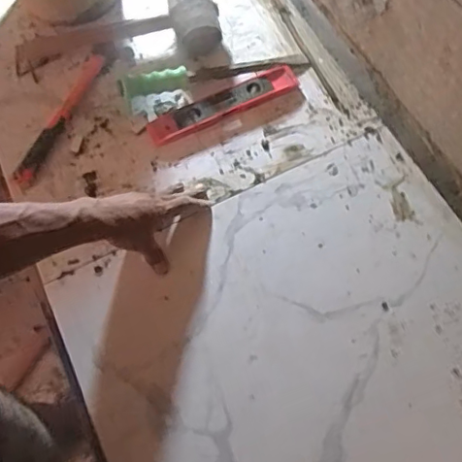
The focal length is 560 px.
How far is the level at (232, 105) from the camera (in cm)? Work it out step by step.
Edges: (149, 137), (296, 74)
True size across the line of sight ≈ 22.7 cm
Apparent size = √((296 - 149)² + (137 - 74)²) = 160 px
Distance = focal length · true size / apparent size = 560 · 22.7 / 160 = 79.5 cm
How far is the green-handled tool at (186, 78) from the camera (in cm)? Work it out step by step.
Edges: (120, 89), (306, 59)
True size across the line of sight ≈ 27.1 cm
Apparent size = √((306 - 120)² + (89 - 59)²) = 188 px
Distance = focal length · true size / apparent size = 560 · 27.1 / 188 = 80.7 cm
